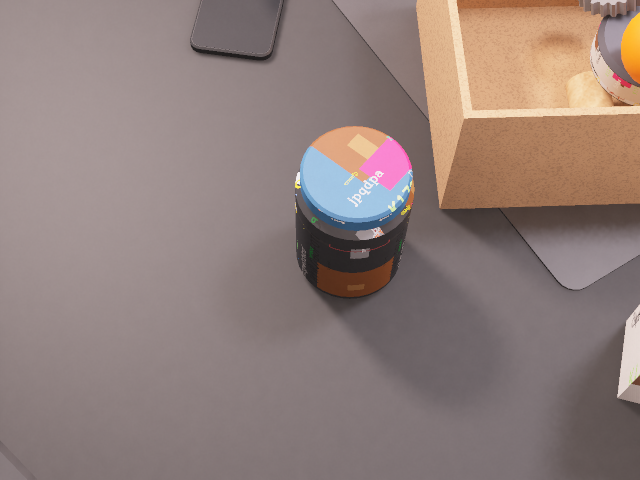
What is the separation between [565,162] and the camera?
2.145 ft

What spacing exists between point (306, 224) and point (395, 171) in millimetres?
67

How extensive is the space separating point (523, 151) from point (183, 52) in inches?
11.94

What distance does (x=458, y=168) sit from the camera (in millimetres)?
655

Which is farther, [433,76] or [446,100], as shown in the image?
[433,76]

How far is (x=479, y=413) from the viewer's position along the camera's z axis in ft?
2.084

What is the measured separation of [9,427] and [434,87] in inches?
15.54

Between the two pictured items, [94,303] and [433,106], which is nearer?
[94,303]

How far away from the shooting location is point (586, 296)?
67.7 centimetres

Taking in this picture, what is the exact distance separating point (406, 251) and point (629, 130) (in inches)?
7.05

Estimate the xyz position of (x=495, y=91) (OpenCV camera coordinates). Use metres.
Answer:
(0.143, -0.121, 0.755)

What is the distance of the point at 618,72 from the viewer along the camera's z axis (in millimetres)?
686

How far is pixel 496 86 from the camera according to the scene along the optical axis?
0.757 metres

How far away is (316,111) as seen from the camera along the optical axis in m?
0.749

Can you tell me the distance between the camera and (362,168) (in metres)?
0.587

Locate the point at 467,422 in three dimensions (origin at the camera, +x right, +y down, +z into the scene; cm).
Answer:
(10.0, 12.4, 63.2)

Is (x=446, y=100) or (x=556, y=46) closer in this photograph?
(x=446, y=100)
